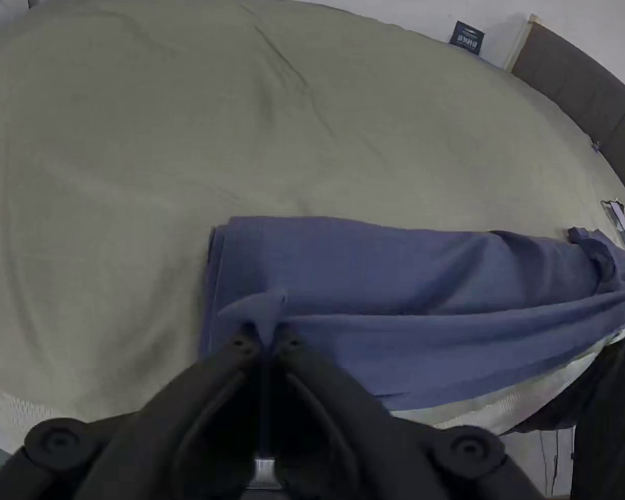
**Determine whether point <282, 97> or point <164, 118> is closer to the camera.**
Weighing point <282, 97> against point <164, 118> for camera distance, the nearer is point <164, 118>.

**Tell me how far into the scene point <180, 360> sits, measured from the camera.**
Seen from the camera, point <180, 360> lies at a depth of 14.4cm.

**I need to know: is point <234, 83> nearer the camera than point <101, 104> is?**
no

